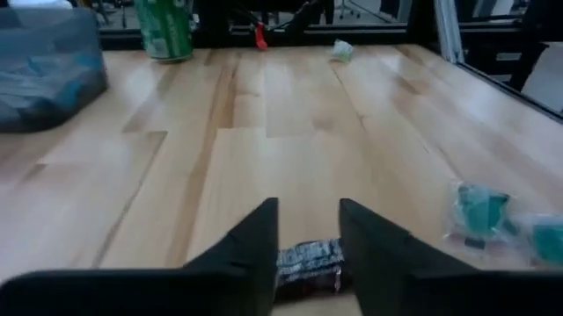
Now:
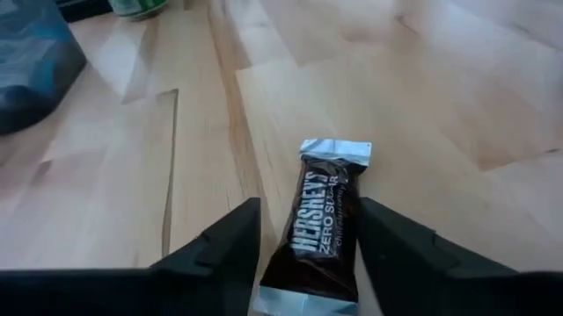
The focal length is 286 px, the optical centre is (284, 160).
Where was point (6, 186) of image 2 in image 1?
[2, 176]
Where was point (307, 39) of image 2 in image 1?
[284, 116]
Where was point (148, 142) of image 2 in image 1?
[125, 169]
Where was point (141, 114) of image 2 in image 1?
[130, 144]
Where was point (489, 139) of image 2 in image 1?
hidden
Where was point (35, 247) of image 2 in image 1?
[2, 232]
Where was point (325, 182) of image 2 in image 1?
hidden
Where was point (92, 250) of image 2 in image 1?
[45, 246]
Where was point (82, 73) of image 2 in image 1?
[100, 98]
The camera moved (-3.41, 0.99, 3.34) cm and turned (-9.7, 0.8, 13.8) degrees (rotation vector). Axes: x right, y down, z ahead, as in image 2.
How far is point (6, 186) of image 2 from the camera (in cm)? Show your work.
Match in image 1: (2, 176)
Lens distortion: small
Without the rotation = (2, 176) rotated by (9.7, -0.8, -13.8) degrees = (5, 195)
Shift in y = 195 − 186 = 9 px, too small to triangulate
Depth ≈ 15.8 cm
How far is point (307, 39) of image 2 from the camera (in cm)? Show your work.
Match in image 1: (284, 116)
Lens distortion: small
Without the rotation = (284, 116) rotated by (9.7, -0.8, -13.8) degrees = (263, 67)
Shift in x = 263 − 307 = -44 px
Pixels from centre = 263 − 284 = -21 px
Depth = (focal length × move right − pixels from centre × move ahead) / shift = (286 × (-3.41) − (-21) × 3.34) / (-44) = (-975.26 − (-70.14)) / (-44) = -905.12 / (-44) = 20.6 cm
